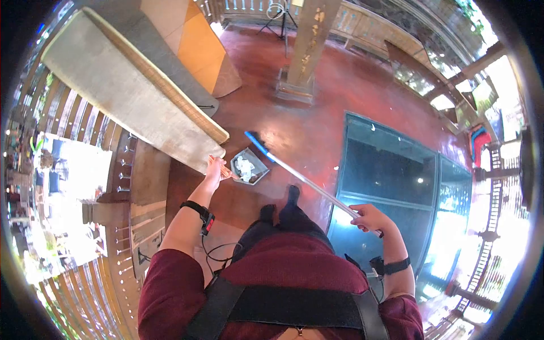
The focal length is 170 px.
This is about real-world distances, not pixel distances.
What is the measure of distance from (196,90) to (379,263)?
1303 millimetres

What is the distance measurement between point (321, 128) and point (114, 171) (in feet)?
5.166

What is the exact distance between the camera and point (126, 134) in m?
0.785

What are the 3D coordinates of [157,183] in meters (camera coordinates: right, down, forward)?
(-0.818, 0.110, 1.099)

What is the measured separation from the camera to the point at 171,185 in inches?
52.96

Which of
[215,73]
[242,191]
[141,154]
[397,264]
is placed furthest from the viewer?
[242,191]

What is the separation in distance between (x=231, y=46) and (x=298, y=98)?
89.7cm

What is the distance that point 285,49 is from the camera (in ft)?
4.344

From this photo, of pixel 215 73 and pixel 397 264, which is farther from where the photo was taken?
pixel 215 73

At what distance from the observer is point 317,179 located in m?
1.318

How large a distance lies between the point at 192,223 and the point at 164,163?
107.0cm

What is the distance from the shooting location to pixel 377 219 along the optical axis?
0.366 metres

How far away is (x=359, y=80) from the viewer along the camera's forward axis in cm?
151.0

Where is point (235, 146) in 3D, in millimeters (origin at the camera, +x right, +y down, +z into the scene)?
(-243, -162, 1275)

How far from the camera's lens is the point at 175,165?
1.398m

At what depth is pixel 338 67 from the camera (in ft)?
4.900

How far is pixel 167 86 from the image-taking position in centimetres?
66.9

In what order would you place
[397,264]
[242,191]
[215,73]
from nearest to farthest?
[397,264]
[215,73]
[242,191]

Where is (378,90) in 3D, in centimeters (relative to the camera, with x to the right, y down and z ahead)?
(122.3, -86.5, 149.1)

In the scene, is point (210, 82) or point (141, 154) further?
point (210, 82)

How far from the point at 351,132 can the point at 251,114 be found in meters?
0.837

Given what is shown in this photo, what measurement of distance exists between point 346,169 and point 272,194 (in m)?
0.647
